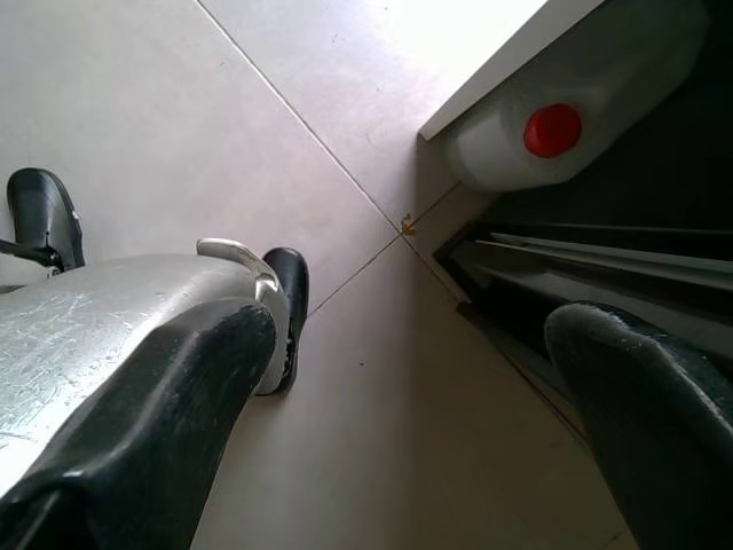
- Camera-to-red cap range?
[A] 25 cm [B] 16 cm [C] 38 cm
- C
- What's the minimum gripper opening that fits around the red cap?
[A] 2 cm [B] 9 cm [C] 5 cm
- C
